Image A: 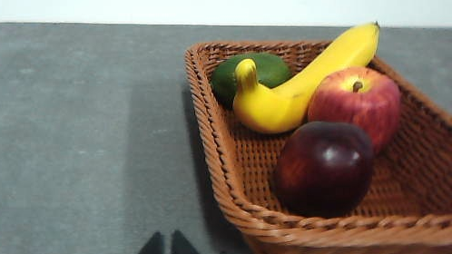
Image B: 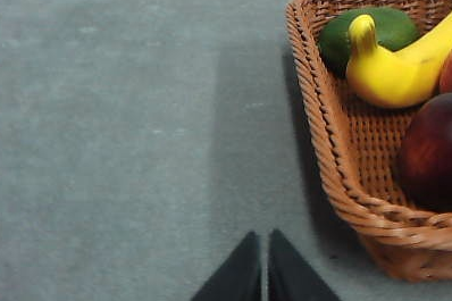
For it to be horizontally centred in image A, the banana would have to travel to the left.
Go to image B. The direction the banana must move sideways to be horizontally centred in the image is left.
